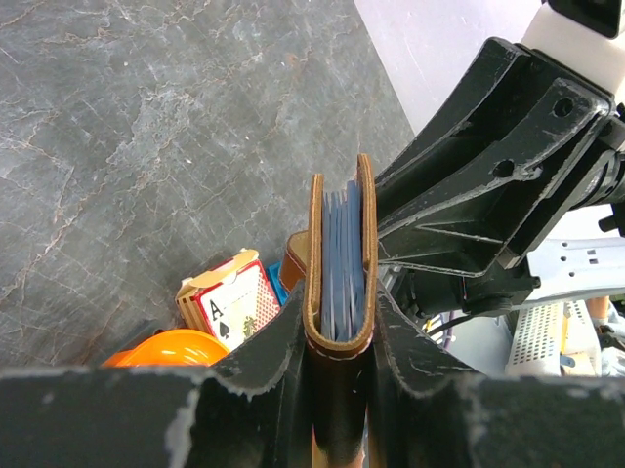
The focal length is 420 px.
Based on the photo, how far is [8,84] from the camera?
238 mm

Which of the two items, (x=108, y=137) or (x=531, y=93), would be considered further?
(x=108, y=137)

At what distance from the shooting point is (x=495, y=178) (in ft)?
0.568

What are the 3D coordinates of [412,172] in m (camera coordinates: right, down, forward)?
(0.047, -0.029, 0.196)

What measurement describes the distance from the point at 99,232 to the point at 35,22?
0.420 ft

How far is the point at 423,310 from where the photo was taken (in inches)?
20.28

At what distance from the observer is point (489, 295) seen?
0.447 meters

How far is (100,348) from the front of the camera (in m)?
0.239

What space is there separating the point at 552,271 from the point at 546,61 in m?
0.317

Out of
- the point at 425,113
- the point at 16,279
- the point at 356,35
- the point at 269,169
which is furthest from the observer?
the point at 425,113

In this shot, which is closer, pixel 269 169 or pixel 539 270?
pixel 269 169

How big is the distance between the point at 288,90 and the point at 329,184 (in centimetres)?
10.7

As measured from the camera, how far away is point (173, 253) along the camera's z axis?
29.0cm

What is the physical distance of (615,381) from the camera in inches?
1.24

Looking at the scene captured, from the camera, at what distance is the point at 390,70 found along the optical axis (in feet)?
2.282

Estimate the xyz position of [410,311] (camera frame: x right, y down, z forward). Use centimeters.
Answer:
(12.2, 9.6, 51.4)

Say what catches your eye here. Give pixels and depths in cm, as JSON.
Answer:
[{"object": "card holder", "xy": [367, 234], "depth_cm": 11.0}, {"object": "bluish credit cards", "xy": [344, 263], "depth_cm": 10.6}]

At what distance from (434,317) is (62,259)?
0.427m
